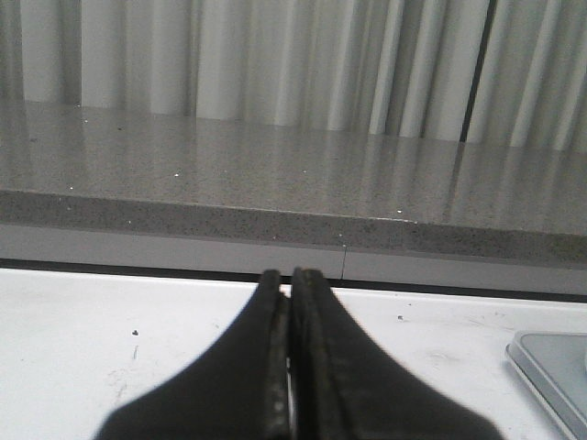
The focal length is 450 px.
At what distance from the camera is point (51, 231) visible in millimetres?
523

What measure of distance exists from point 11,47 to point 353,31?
2.618ft

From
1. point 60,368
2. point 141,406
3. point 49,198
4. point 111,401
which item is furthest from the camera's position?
point 49,198

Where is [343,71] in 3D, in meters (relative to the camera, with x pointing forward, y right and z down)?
(1.081, 0.118, -0.309)

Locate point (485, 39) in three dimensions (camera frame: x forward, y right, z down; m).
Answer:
(1.103, 0.466, -0.389)

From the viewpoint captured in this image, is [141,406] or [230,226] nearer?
[141,406]

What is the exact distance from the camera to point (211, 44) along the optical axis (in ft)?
3.447

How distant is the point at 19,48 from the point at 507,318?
44.95 inches

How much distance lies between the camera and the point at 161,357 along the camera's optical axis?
406 millimetres

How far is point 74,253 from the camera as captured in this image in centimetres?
53.6

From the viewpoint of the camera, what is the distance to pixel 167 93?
1.091 m

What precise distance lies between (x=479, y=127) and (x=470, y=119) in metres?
0.030

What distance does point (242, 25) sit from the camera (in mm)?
1060

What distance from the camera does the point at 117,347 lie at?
0.412 m

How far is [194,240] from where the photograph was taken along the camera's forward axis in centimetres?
53.5

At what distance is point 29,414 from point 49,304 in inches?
6.17

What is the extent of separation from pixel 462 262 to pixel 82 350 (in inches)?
17.01

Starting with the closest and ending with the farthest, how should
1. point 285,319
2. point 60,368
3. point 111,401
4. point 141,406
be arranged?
point 141,406, point 285,319, point 111,401, point 60,368

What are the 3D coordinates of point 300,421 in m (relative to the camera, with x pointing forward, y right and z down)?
(0.087, 0.001, 0.043)

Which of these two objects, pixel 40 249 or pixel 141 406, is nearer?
pixel 141 406

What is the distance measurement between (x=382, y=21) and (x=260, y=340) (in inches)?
43.69

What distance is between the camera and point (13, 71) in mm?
1075

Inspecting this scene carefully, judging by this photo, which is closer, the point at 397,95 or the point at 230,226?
the point at 230,226
